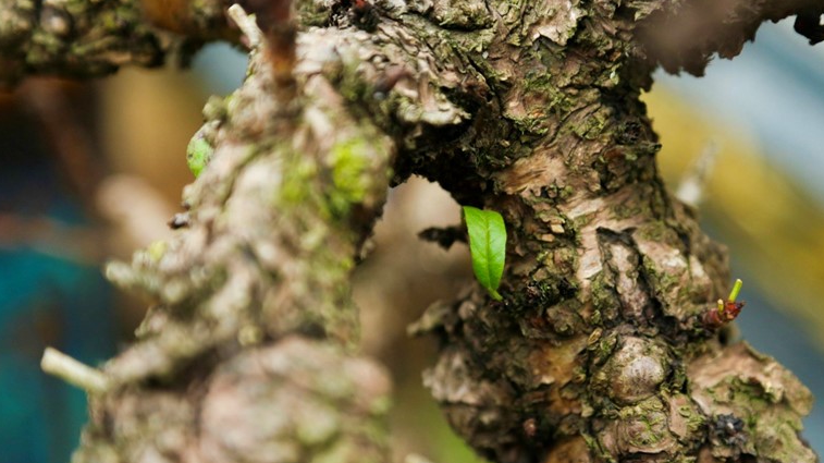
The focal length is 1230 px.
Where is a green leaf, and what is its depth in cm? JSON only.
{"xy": [487, 246], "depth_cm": 17.3}
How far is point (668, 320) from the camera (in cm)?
17.9
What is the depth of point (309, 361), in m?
0.14
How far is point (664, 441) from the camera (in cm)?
17.4
